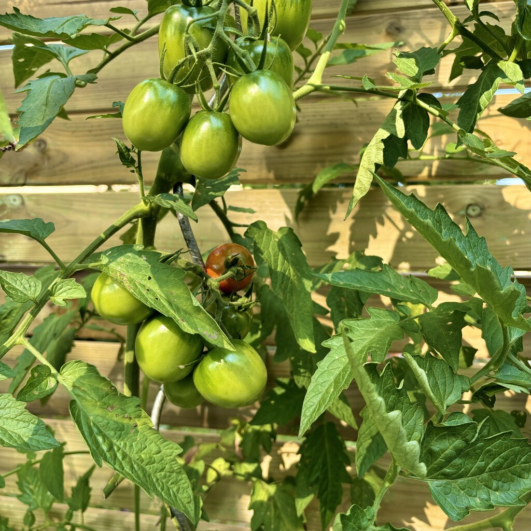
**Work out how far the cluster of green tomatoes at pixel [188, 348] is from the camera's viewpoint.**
About 0.497 m from the camera.

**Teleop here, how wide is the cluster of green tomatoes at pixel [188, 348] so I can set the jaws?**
It measures about 0.122 m.

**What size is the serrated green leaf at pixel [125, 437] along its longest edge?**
That's around 0.136 m.

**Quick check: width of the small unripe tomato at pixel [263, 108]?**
Roughly 0.050 m.

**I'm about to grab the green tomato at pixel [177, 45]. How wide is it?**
0.048 m wide.

